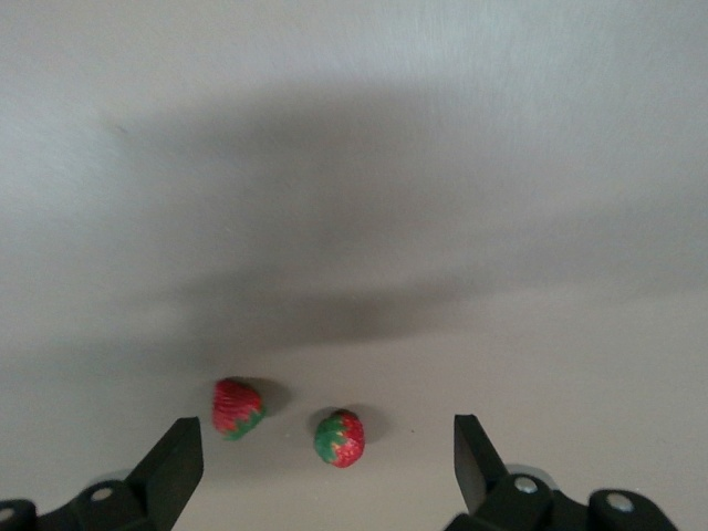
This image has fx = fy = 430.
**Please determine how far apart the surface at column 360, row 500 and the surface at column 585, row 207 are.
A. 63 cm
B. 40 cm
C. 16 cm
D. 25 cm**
D.

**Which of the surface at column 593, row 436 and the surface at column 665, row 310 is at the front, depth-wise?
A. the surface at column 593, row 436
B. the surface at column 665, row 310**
B.

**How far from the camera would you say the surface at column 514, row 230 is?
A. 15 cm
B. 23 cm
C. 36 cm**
B.

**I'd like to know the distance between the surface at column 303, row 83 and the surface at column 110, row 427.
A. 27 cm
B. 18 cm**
A.

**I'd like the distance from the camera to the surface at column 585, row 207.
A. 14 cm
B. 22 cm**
B.

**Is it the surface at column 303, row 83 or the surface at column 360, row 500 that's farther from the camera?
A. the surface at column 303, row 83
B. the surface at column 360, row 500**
B.

